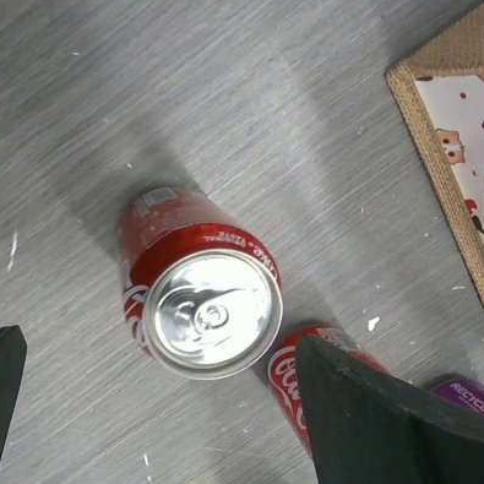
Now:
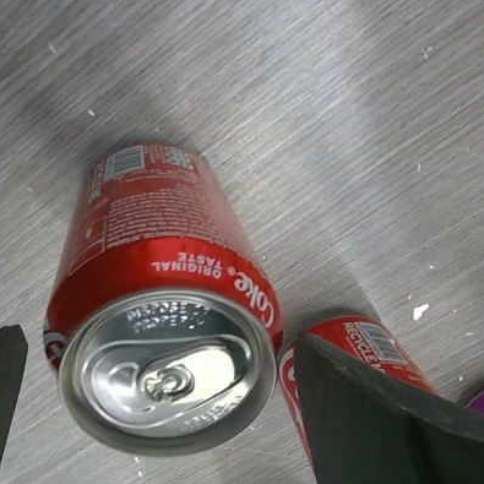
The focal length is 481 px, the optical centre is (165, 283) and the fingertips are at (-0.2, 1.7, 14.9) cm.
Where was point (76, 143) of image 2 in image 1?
[117, 187]
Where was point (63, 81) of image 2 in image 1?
[111, 142]
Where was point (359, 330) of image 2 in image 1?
[328, 332]
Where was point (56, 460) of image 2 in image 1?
[77, 464]
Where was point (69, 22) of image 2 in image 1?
[118, 103]
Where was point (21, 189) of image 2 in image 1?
[72, 221]
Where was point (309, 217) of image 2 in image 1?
[286, 246]
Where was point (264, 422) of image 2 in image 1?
[255, 424]
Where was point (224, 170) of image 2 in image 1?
[224, 209]
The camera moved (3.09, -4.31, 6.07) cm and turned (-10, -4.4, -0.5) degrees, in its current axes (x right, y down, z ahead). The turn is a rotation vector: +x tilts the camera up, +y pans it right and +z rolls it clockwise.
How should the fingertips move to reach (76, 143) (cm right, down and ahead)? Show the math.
Same point in image 1: (117, 187)
Lens distortion: small
With the camera's turn undone = (117, 187) rotated by (10, 4.4, 0.5) degrees = (154, 96)
Disparity in x = 154 - 76 = 78 px
Pixels from centre = 154 - 165 = -11 px
Depth = (focal length · move right - pixels from centre · move ahead) / disparity = (481 · 3.09 - (-11) · 6.07) / 78 = (1486.29 - (-66.77)) / 78 = 1553.06 / 78 = 19.9 cm
Right of the camera = (x - centre x) · depth / focal length = (76 - 165) · 19.9 / 481 = -3.7 cm
Down from the camera = (y - centre y) · depth / focal length = (143 - 283) · 19.9 / 481 = -5.8 cm
From the fingertips = (right, down, depth) - fingertips = (-3.7, -5.8, 19.9) - (-0.2, 1.7, 14.9) = (-3.5, -7.5, 5.0) cm
Between the fingers? no
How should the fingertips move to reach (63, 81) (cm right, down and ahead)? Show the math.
Same point in image 1: (111, 142)
Lens distortion: small
With the camera's turn undone = (111, 142) rotated by (10, 4.4, 0.5) degrees = (147, 46)
Disparity in x = 147 - 63 = 84 px
Pixels from centre = 147 - 165 = -18 px
Depth = (focal length · move right - pixels from centre · move ahead) / disparity = (481 · 3.09 - (-18) · 6.07) / 84 = (1486.29 - (-109.26)) / 84 = 1595.55 / 84 = 19.0 cm
Right of the camera = (x - centre x) · depth / focal length = (63 - 165) · 19.0 / 481 = -4.0 cm
Down from the camera = (y - centre y) · depth / focal length = (81 - 283) · 19.0 / 481 = -8.0 cm
From the fingertips = (right, down, depth) - fingertips = (-4.0, -8.0, 19.0) - (-0.2, 1.7, 14.9) = (-3.8, -9.7, 4.1) cm
Between the fingers? no
